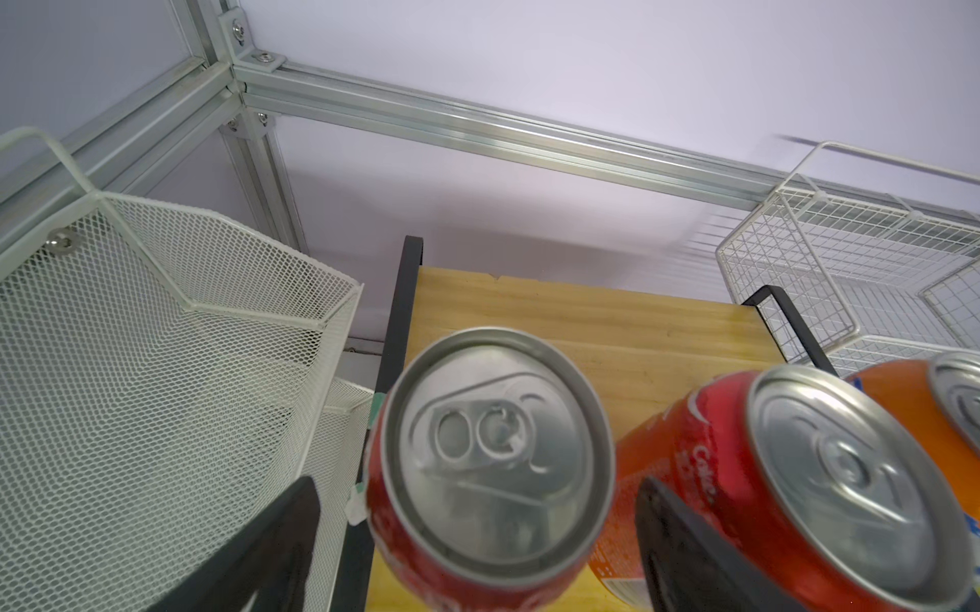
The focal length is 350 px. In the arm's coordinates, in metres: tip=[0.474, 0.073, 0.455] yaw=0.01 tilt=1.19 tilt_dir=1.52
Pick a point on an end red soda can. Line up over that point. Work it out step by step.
End red soda can: at (493, 460)
Going straight down, the gripper lands at: (478, 500)
Offset right in the picture ≈ -0.001 m
Offset up in the picture ≈ 0.001 m
Picture right, in the arm's axes = (cos(yaw), sin(yaw)) = (cos(0.01), sin(0.01)) = (1.000, 0.010)
Picture up, in the arm's axes = (-sin(yaw), cos(yaw)) = (-0.010, 1.000)
Move = offset right × picture right + offset up × picture up = -0.001 × (1.000, 0.010) + 0.001 × (-0.010, 1.000) = (-0.001, 0.001) m
Goal = tip + move = (0.474, 0.073) + (-0.001, 0.001) = (0.473, 0.074) m
Distance to move = √((-0.001)² + 0.001²) = 0.001 m
Already lined up (within 0.02 m)? 0.001 < 0.02, so yes
